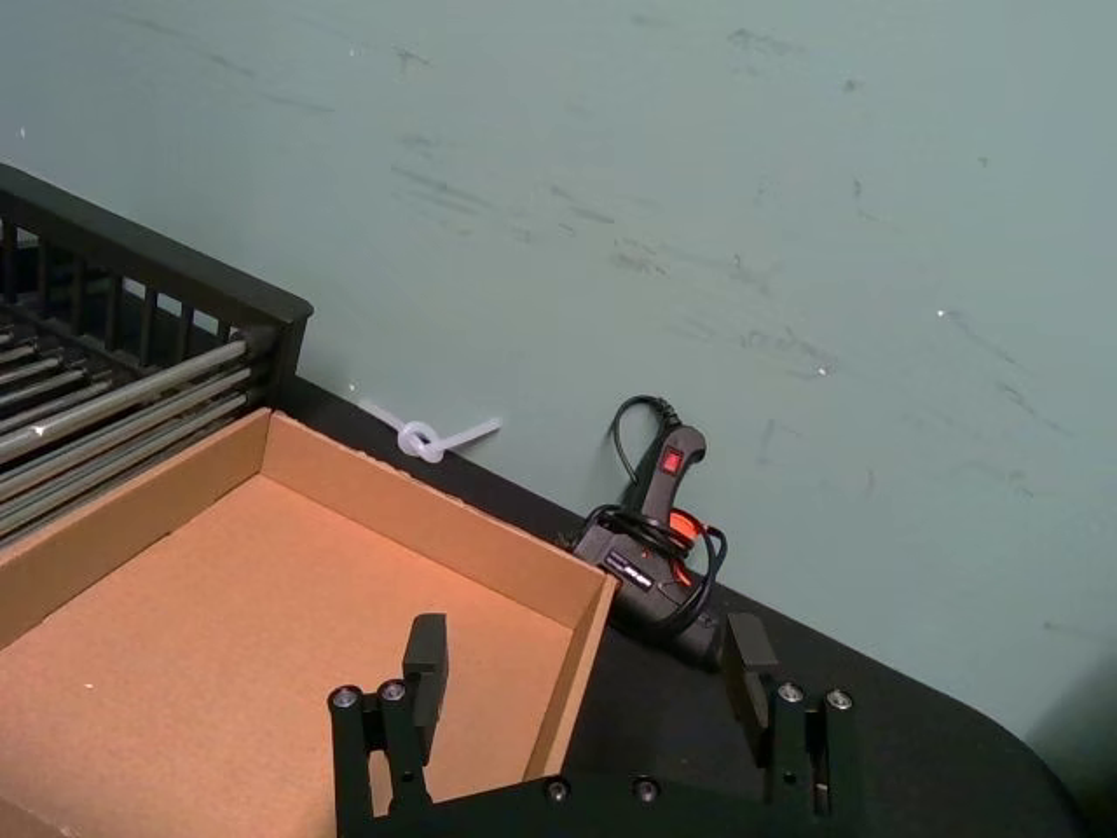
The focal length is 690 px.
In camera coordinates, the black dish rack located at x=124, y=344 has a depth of 0.392 m.
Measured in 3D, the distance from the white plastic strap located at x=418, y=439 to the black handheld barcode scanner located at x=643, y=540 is 0.163 m.
